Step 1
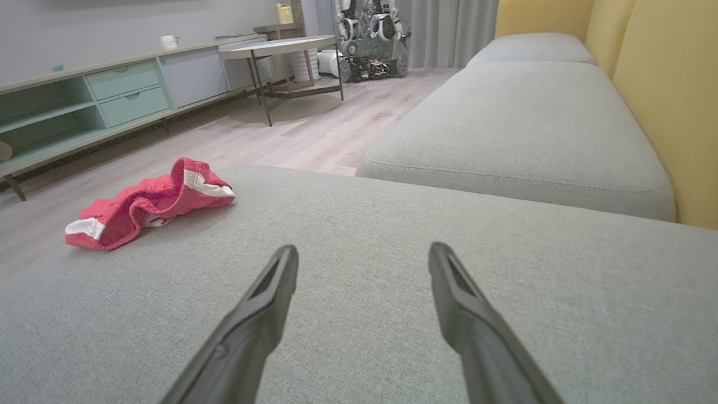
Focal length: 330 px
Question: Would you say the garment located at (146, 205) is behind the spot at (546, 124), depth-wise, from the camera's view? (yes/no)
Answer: No.

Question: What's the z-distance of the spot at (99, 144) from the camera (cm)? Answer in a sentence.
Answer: It's 226.5 centimetres away.

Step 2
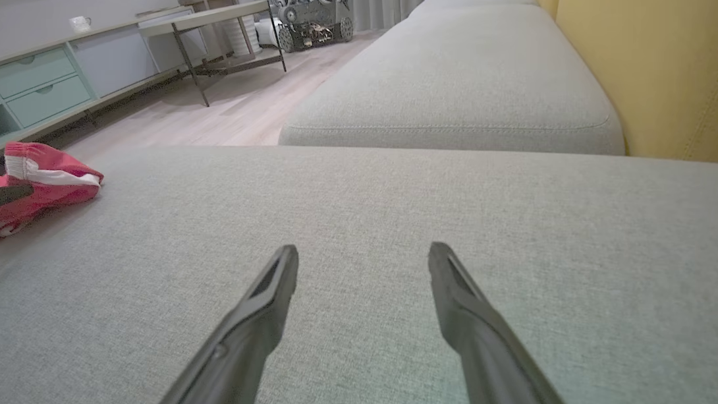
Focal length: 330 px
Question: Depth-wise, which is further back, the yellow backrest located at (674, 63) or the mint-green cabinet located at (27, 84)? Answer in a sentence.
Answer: The more distant is the mint-green cabinet.

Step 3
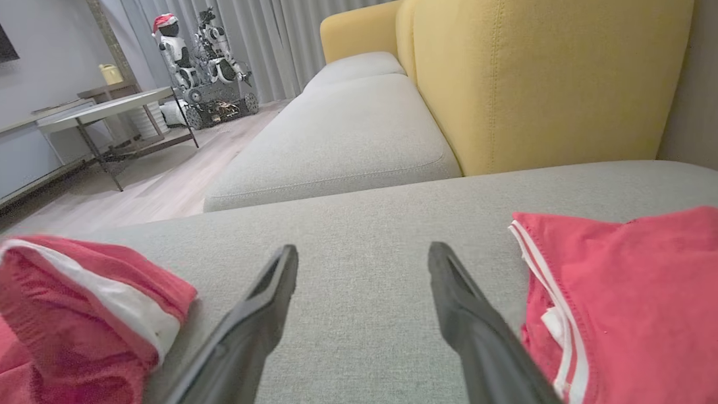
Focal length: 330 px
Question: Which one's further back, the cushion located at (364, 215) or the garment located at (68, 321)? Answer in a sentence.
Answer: I'd go with the cushion.

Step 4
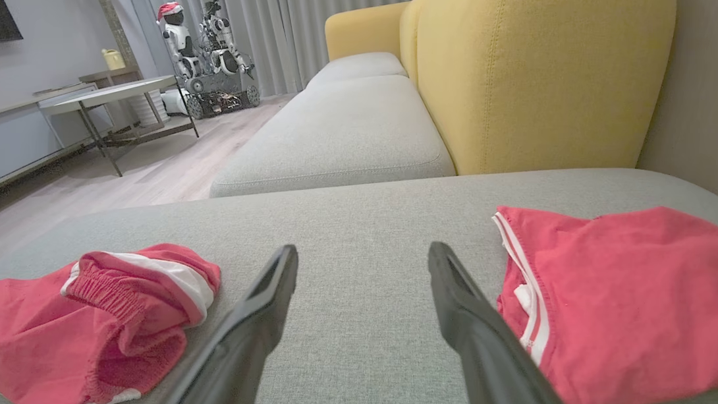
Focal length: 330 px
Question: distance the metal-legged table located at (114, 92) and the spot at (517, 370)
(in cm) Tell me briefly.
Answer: Around 244.7 centimetres.

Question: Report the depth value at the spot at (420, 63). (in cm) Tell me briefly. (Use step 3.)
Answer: Depth: 126.5 centimetres.

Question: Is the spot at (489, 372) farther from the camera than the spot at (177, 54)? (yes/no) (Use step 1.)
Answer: No.

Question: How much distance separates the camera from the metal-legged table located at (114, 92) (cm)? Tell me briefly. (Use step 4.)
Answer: Close to 190.5 centimetres.

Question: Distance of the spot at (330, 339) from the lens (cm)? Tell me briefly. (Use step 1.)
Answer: 24.4 centimetres or so.

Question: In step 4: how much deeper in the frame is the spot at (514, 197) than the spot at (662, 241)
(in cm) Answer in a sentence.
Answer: It's 14.7 centimetres farther away.

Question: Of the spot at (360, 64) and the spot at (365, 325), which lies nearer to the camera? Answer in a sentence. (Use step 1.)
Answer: The spot at (365, 325) is closest.

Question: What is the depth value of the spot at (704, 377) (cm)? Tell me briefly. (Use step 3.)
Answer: Estimated at 15.3 centimetres.

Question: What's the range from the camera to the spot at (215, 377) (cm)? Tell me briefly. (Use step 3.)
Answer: Depth: 6.0 centimetres.

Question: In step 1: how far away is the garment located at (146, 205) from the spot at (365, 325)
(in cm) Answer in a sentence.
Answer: I get 32.7 centimetres.

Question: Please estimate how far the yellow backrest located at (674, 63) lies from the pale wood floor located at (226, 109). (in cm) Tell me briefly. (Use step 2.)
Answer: Roughly 195.2 centimetres in a straight line.

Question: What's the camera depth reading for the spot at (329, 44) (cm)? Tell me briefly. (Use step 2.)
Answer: 319.8 centimetres.

